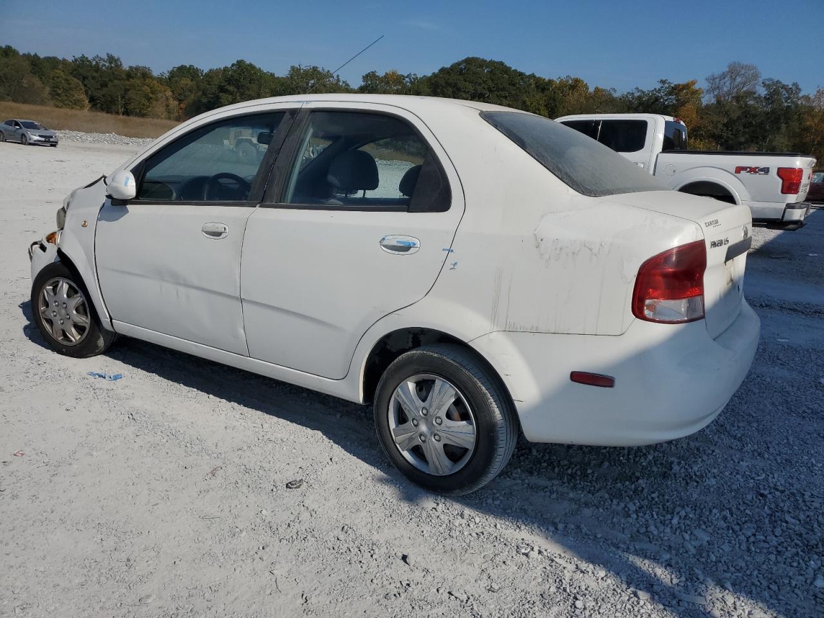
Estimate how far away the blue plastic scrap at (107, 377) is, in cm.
434.4
